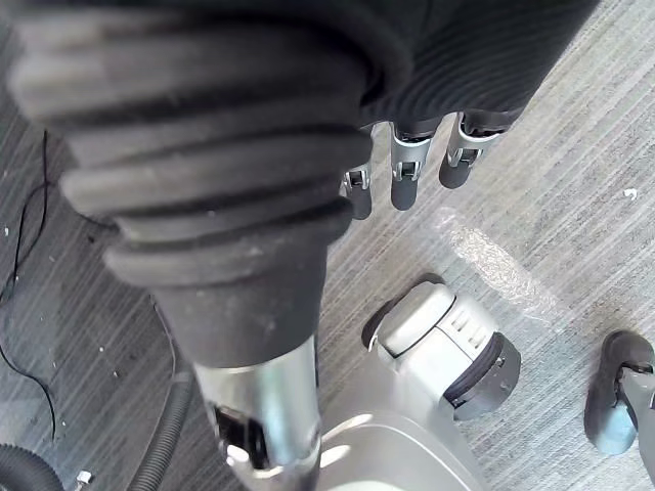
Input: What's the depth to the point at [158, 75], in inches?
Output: 1.5
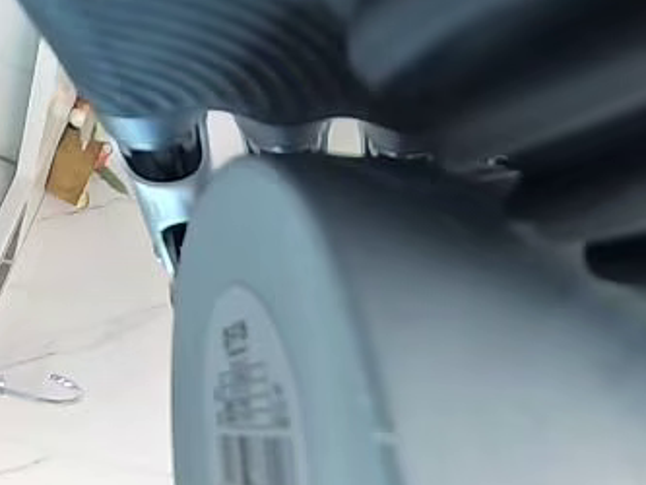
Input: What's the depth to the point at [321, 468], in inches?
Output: 2.6
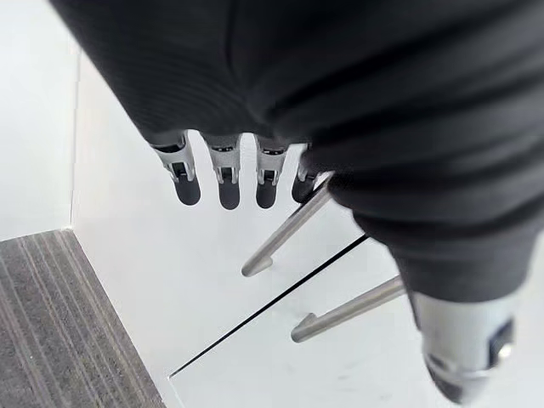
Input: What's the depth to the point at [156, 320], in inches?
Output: 15.9
